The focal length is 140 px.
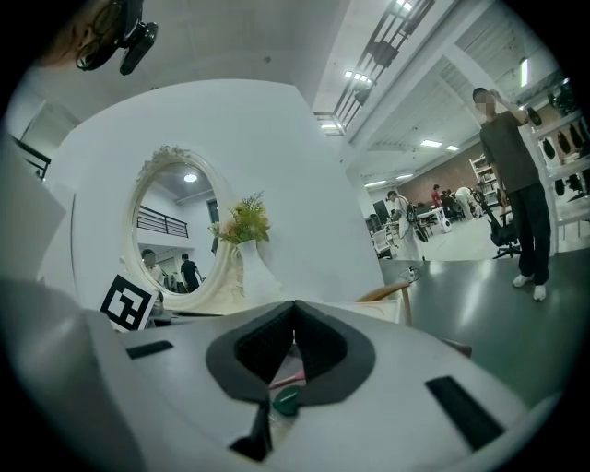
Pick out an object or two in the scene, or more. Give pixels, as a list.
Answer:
- pink handle (291, 379)
- green round pot (284, 401)

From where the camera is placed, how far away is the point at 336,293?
0.53 metres

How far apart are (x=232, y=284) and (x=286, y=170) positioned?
0.50 metres

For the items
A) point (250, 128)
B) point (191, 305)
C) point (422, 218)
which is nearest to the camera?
point (191, 305)

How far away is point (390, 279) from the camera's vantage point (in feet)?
6.66

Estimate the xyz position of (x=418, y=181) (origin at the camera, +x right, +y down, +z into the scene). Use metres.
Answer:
(4.352, -1.863, 3.755)

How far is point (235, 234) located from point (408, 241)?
3.43m

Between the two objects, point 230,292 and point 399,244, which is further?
point 399,244

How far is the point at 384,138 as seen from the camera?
2420 mm

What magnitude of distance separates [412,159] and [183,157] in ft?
18.72

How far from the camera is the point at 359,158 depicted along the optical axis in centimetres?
282.4

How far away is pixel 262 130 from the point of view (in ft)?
1.89

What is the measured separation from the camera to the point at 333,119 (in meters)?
2.54

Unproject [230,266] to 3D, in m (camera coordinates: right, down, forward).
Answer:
(-0.221, 0.113, 0.447)

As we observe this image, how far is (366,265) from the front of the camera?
0.58 m

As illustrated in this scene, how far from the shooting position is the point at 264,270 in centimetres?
37.4

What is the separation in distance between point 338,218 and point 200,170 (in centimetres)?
61.7

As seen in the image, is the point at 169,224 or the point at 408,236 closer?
the point at 169,224
